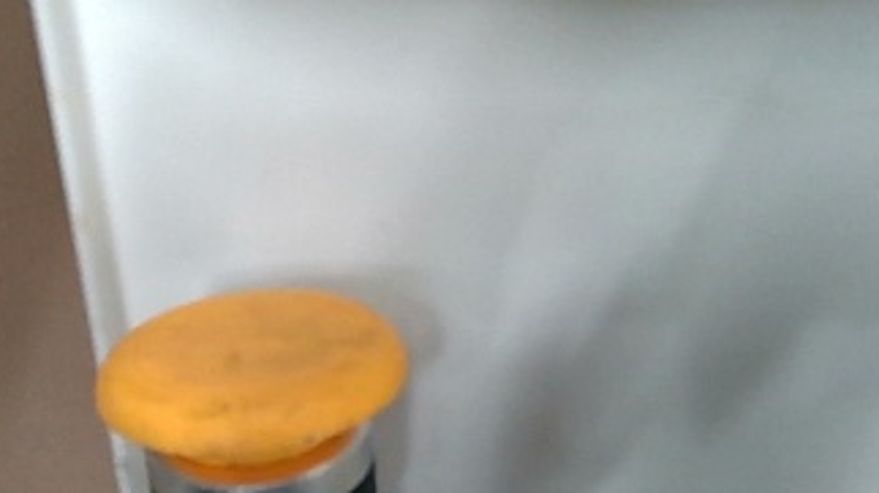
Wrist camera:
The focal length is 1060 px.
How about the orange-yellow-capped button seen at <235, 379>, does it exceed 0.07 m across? No.
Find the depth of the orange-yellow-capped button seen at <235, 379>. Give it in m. 0.112 m.
